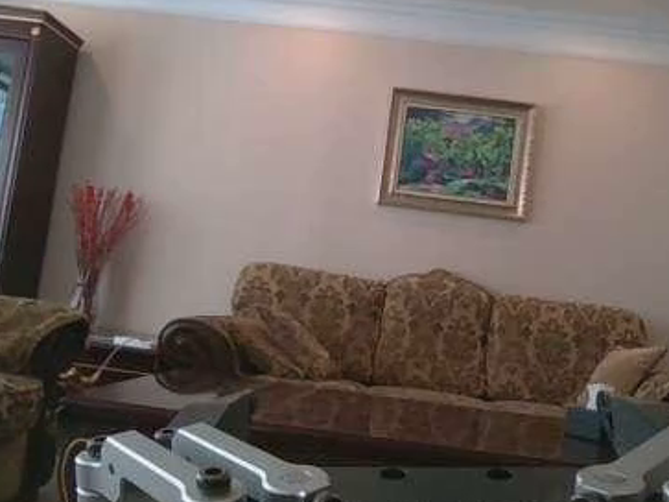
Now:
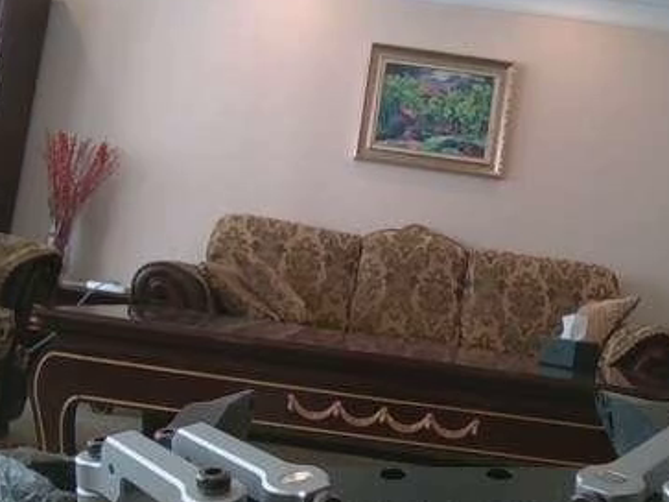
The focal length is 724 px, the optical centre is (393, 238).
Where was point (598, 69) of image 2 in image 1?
[620, 108]
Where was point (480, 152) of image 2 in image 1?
[502, 194]
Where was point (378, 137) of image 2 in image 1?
[401, 181]
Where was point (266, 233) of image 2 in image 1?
[290, 282]
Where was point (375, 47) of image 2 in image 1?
[396, 91]
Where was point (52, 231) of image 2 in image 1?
[80, 281]
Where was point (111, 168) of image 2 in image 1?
[137, 218]
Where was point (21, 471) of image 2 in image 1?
out of view
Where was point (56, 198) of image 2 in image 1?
[83, 249]
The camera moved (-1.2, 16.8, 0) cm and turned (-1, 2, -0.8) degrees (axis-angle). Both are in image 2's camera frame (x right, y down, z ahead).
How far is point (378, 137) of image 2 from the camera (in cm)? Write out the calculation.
Match in image 1: (401, 181)
Lens distortion: small
With the camera's turn undone = (401, 181) rotated by (1, -2, 0.8) degrees = (377, 168)
Disparity in y = 168 - 137 = 31 px
Pixels from centre = 168 - 238 = -70 px
Depth = (focal length * move down - pixels from centre * move ahead) / disparity = (724 * 16.8 - (-70) * 0) / 31 = (12163.2 - 0) / 31 = 12163.2 / 31 = 392.4 cm
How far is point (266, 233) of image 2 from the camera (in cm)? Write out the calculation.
Match in image 1: (290, 282)
Lens distortion: small
With the camera's turn undone = (290, 282) rotated by (1, -2, 0.8) degrees = (264, 268)
Disparity in y = 268 - 233 = 35 px
Pixels from centre = 268 - 238 = 30 px
Depth = (focal length * move down - pixels from centre * move ahead) / disparity = (724 * 16.8 - 30 * 0) / 35 = (12163.2 - 0) / 35 = 12163.2 / 35 = 347.5 cm
